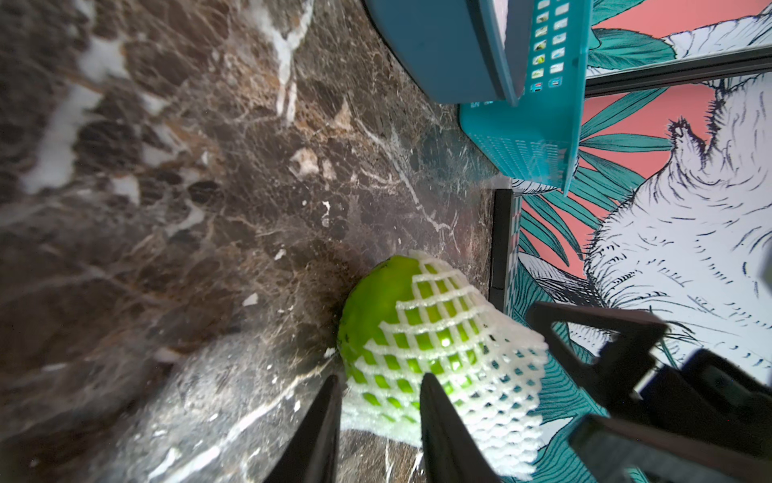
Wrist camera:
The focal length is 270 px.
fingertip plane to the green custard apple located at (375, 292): 39 mm
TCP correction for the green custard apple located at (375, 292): 2 mm to the left, 9 mm up
